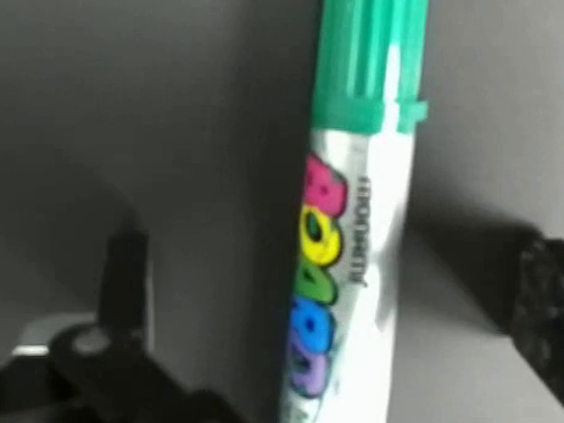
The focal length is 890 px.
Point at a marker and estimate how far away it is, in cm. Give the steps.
Position in the image: (369, 107)
Edge pixels: (302, 193), (404, 204)
Size in pixels = sqrt((404 - 302)^2 + (204 - 193)^2) = 103 px
Physical size ≈ 1.7 cm
Depth = focal length * physical size / size in pixels = 890 * 1.7 / 103 = 14.7 cm
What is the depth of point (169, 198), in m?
0.164
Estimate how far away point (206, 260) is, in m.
0.166
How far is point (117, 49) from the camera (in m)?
0.158
